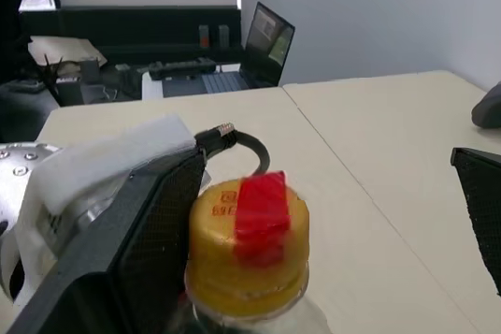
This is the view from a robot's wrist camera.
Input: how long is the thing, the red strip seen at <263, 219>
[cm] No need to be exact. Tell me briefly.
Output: Taking its longest dimension, the red strip seen at <263, 219> measures about 2 centimeters.
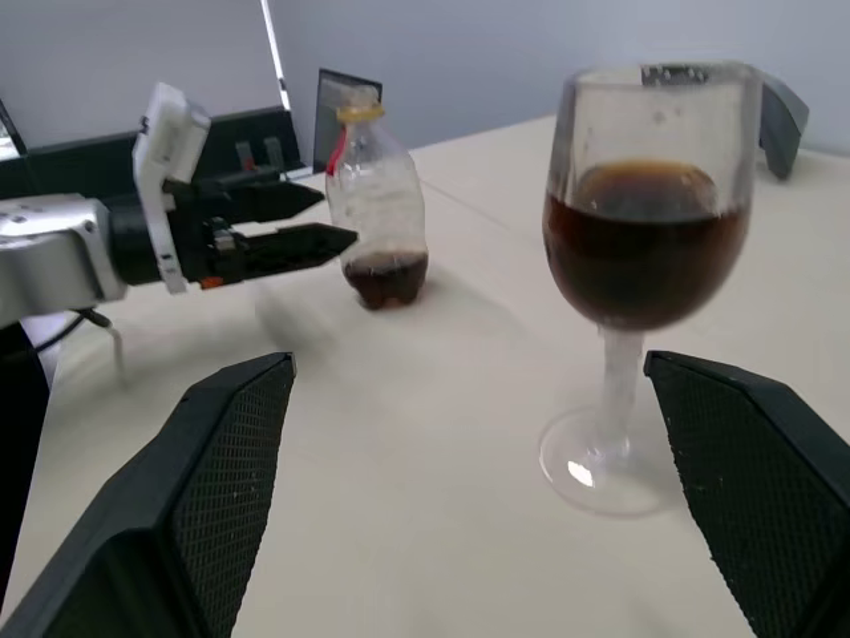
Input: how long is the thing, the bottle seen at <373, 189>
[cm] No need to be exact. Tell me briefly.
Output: Taking its longest dimension, the bottle seen at <373, 189> measures about 16 centimeters.
